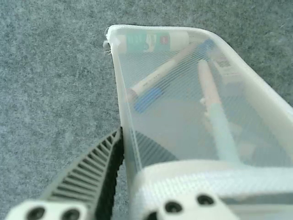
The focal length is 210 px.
What is the distance between the camera and pixel (267, 26)?
23.5 cm.
Report the depth value at pixel (113, 96).
23.9 cm.
Estimate depth: pixel (18, 160).
24.3 cm.
